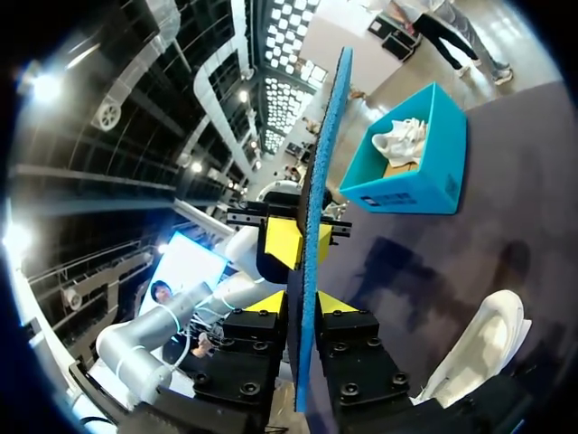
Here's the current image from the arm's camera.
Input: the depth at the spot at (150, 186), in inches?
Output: 181.1 inches from the camera.
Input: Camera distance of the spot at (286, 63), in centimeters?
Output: Somewhere near 501.4 centimeters.
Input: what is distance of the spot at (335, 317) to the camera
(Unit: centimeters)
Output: Depth: 8.0 centimeters.
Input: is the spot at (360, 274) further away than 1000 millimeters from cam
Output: no
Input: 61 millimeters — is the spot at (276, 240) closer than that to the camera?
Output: no
